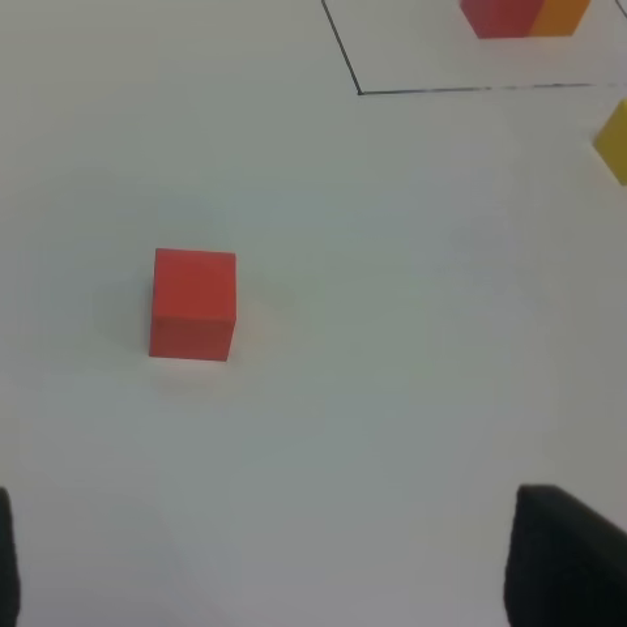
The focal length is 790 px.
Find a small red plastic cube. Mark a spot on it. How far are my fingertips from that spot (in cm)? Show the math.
Where the fingertips would meet: at (270, 511), depth: about 12.4 cm
Small red plastic cube: at (193, 297), depth: about 37.4 cm
Forward = object depth - fingertip depth = 37.4 - 12.4 = 25.0 cm
Right of the fingertips: about -2.9 cm
Down from the fingertips: about -4.0 cm
Total distance = sqrt(forward^2 + right^2 + down^2) = sqrt(25.0^2 + (-2.9)^2 + (-4.0)^2) = 25.5 cm
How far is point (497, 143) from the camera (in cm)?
52.8
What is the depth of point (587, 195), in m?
0.511
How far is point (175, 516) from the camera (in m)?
0.356
